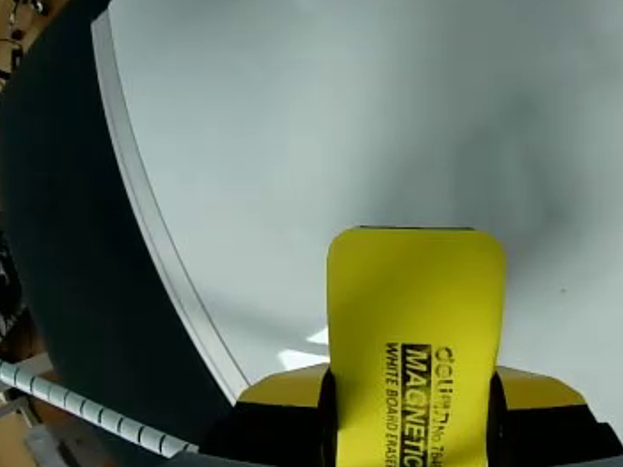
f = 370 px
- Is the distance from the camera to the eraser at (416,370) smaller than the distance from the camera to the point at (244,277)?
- yes
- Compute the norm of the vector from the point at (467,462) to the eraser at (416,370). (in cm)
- They're about 3.3 centimeters apart.
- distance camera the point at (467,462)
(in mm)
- It's roughly 84 millimeters from the lens.
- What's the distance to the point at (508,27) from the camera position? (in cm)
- Depth: 14.2 centimeters.
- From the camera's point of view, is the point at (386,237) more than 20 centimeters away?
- no
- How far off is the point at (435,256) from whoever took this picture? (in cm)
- Maybe 8.6 centimeters.
